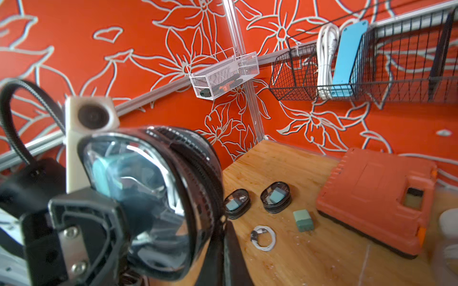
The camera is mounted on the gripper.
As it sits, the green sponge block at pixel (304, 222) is 2.7cm tall.
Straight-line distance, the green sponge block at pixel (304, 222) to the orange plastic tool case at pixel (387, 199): 19.4cm.
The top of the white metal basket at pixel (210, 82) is 42.1cm above the table.
